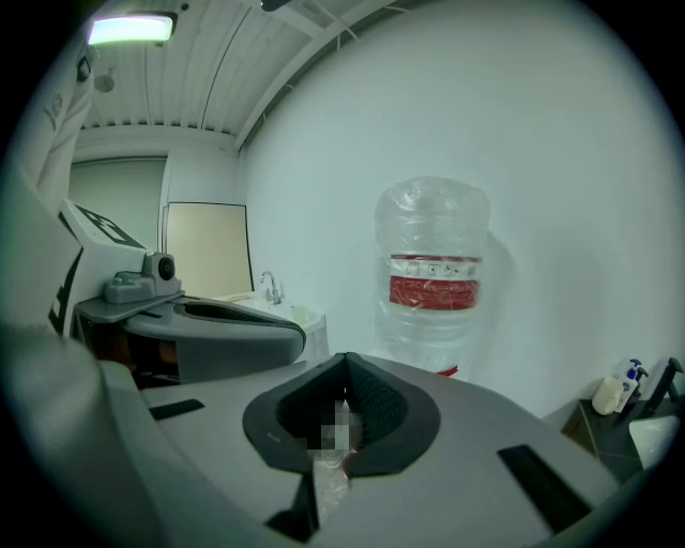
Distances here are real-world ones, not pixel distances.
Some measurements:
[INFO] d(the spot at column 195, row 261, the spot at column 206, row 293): 0.35 metres
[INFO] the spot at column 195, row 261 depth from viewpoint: 1.32 metres
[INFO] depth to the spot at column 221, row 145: 1.63 metres
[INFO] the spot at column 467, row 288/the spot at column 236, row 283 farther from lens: the spot at column 236, row 283
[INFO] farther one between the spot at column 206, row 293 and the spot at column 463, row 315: the spot at column 206, row 293
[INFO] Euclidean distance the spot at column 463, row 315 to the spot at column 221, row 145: 3.11 metres
